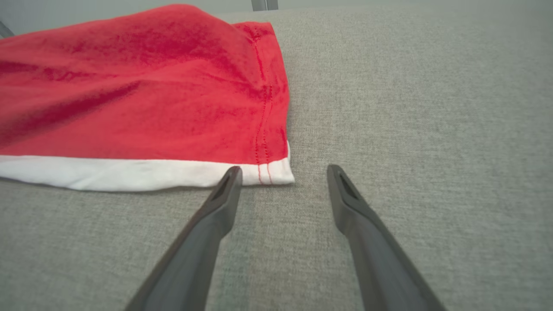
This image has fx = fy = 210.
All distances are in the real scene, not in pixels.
How far are the spot at pixel x=118, y=105 and the spot at pixel x=385, y=11 from each other? Roughly is fine. -> 291 millimetres
How far are the spot at pixel x=93, y=63 and the spot at pixel x=459, y=103 from each other? Roughly is fine. -> 260 millimetres
How far are the spot at pixel x=463, y=169 and the spot at pixel x=379, y=167 from each other? Roughly is fine. -> 43 millimetres
Out of the spot at pixel x=385, y=11 and the spot at pixel x=118, y=105, which is closer in? -> the spot at pixel x=118, y=105
which of the spot at pixel x=463, y=169 and the spot at pixel x=267, y=42 does the camera see from farther away -> the spot at pixel x=267, y=42
Give me the range from the camera to the spot at pixel x=379, y=167. Roughly is fine. -> 115 millimetres
Along the viewing direction, how far away is the spot at pixel x=93, y=63? Roughly is fine. -> 154 millimetres
Check whether the distance from the camera to the spot at pixel x=459, y=103 exceeds 200 millimetres. (Y/N) -> N
